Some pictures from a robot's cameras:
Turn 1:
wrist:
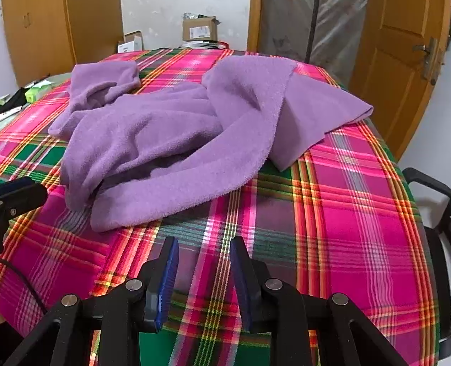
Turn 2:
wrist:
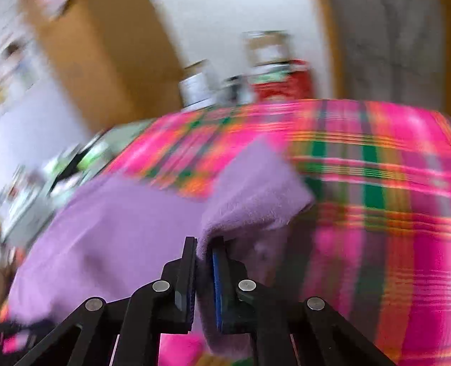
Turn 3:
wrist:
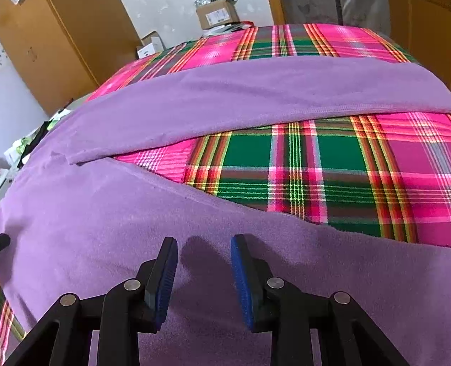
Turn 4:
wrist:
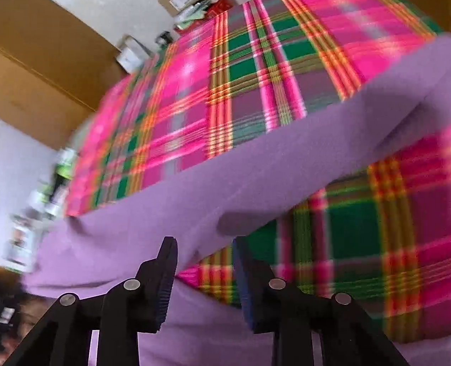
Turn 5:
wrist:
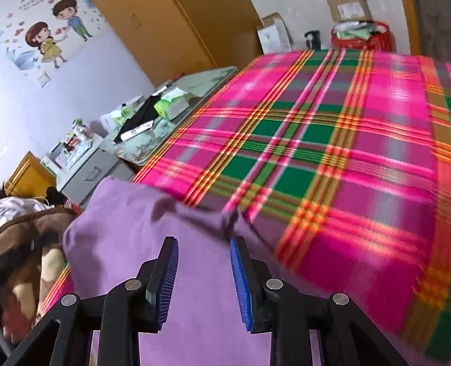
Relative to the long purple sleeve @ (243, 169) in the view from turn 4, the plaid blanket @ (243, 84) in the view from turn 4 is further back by 6.6 centimeters.
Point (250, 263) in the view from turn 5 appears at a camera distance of 9.4 centimeters.
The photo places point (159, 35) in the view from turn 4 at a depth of 113.0 centimeters.
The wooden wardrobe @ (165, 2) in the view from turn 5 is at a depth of 79.3 centimeters.
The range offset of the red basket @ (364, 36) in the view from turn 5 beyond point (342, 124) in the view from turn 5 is 40.0 centimeters.
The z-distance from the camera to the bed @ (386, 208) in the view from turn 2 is 18.8 centimeters.
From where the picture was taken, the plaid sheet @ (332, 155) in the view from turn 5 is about 21.8 centimeters away.
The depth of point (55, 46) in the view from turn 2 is 91.8 centimeters.
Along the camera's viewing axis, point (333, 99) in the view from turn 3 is 18.5 centimeters out.
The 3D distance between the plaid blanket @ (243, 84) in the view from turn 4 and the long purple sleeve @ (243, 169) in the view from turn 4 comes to 12.6 centimeters.
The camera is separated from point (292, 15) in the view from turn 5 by 100.1 centimeters.
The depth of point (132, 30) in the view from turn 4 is 108.6 centimeters.
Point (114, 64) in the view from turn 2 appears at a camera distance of 94.4 centimeters.
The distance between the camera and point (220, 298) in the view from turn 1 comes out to 13.0 centimeters.
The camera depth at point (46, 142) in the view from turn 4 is 132.8 centimeters.
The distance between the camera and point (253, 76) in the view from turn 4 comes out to 23.8 centimeters.
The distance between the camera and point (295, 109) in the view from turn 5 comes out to 29.6 centimeters.
